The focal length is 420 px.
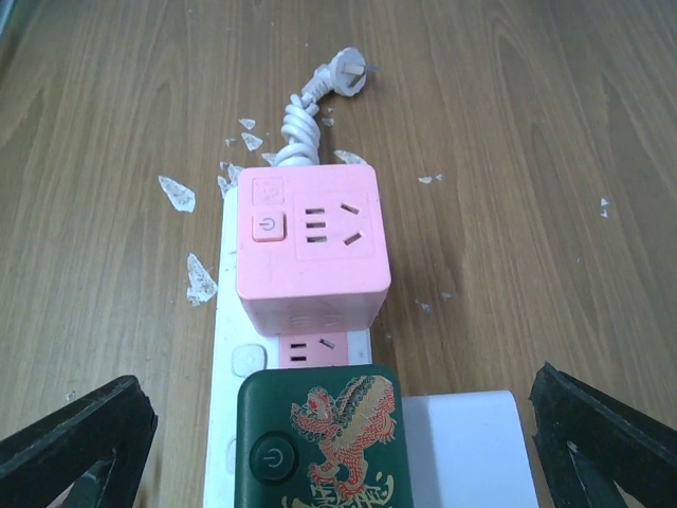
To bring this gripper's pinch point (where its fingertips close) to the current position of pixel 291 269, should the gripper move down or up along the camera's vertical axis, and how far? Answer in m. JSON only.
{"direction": "up", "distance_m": 0.028}

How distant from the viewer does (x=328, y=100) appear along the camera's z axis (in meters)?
0.312

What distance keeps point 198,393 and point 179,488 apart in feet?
0.149

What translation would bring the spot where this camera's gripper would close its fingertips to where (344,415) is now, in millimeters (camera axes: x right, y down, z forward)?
(1, 20, 42)

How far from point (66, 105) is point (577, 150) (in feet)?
1.237

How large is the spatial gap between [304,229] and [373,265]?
0.031 metres

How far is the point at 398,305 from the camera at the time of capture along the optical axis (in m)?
0.247

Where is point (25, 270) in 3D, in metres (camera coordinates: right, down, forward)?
(-0.190, 0.009, 0.248)

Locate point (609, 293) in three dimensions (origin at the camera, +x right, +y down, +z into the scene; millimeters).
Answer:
(167, 24, 254)

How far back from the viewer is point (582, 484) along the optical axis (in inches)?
3.10

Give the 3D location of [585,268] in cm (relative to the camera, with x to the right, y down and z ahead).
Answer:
(15.6, 0.8, 26.1)

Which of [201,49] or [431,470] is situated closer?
[431,470]

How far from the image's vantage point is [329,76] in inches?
11.77

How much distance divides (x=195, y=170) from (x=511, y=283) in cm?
22.0

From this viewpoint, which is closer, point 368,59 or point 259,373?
point 259,373

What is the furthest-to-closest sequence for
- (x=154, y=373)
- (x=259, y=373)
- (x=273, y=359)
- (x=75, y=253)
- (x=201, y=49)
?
(x=201, y=49), (x=75, y=253), (x=154, y=373), (x=273, y=359), (x=259, y=373)

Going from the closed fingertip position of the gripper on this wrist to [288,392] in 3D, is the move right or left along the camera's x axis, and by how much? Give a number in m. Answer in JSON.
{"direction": "left", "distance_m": 0.018}

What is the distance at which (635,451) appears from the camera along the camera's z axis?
6.2 centimetres

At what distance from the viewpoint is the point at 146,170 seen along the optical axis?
0.280 metres

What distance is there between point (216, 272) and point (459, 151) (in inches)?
7.36

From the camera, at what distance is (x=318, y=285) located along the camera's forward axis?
15.5 cm

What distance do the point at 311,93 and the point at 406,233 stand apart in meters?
0.123

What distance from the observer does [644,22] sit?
36.2 cm

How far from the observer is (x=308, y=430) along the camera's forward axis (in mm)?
135

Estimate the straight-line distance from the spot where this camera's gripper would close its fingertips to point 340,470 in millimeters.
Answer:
49

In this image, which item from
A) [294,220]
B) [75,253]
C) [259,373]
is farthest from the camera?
[75,253]

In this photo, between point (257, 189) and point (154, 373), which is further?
point (154, 373)
